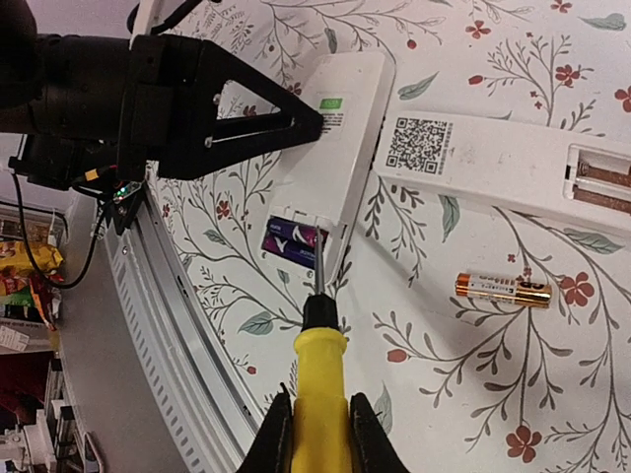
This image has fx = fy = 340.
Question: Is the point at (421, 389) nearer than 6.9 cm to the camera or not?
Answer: No

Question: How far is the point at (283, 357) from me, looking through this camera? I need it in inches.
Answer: 7.8 in

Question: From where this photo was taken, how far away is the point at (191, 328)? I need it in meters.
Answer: 0.255 m

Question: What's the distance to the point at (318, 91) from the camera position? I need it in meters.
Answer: 0.190 m

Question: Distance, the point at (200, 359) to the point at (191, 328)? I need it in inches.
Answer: 1.1 in

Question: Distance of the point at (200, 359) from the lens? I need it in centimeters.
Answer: 24.3 cm

